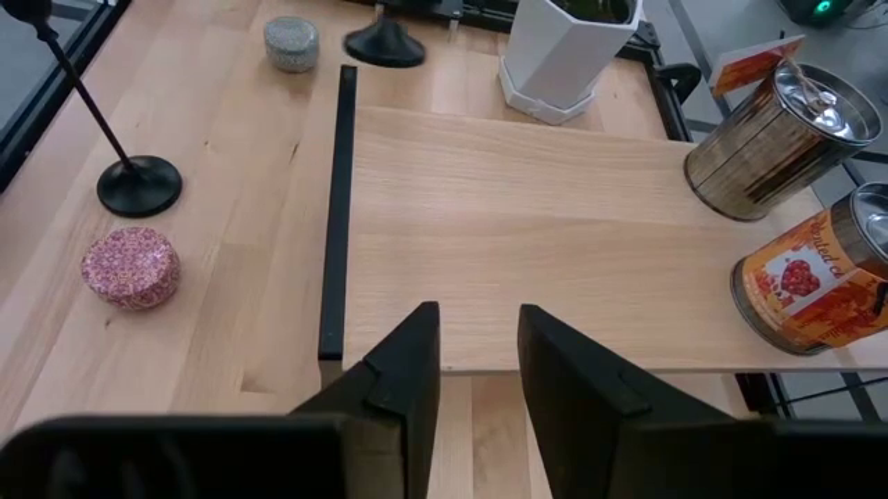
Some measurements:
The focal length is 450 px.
Operator: The metal tin located at x=806, y=119 — how much sideways and how much up or down to line up (m)? Tell me briefly.
Robot: About 0.225 m to the right and 0.033 m up.
Operator: how far in front of the tool tip is the orange label located at x=809, y=289, along the approach
Use m. Tell me briefly.
Robot: 0.137 m ahead.
Operator: What's the horizontal offset of the orange label located at x=809, y=289 from the tool tip in this view (m)? Tell me briefly.
Robot: Just about 0.201 m to the right.
